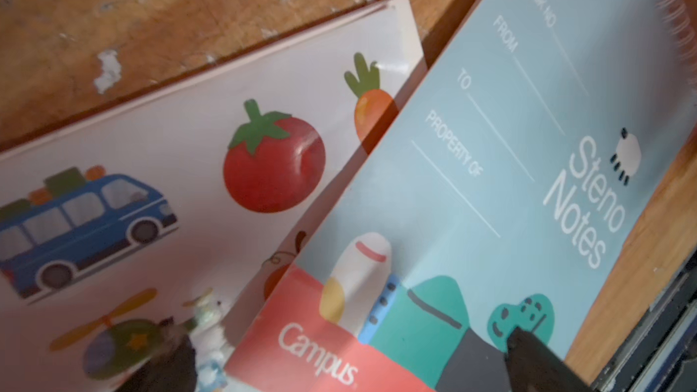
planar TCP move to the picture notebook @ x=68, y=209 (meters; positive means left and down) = 0.072, -0.038
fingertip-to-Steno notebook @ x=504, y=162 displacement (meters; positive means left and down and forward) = -0.069, -0.026, 0.062
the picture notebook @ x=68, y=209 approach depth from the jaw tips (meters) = 0.012
